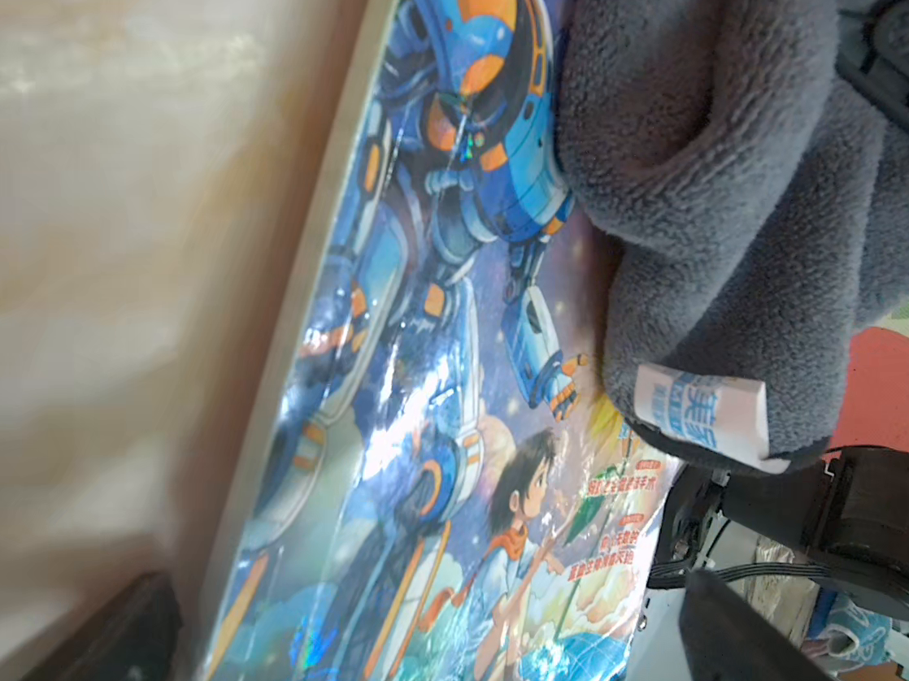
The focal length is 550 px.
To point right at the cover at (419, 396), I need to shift 0.1 inches to the left and 0.7 inches up.
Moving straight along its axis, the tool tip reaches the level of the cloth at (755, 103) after 2.0 inches.
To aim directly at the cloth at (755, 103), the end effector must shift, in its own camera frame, up.
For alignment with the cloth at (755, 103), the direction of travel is right.
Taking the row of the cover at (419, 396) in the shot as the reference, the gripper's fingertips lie below it.
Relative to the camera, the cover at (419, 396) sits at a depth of 4.4 inches.
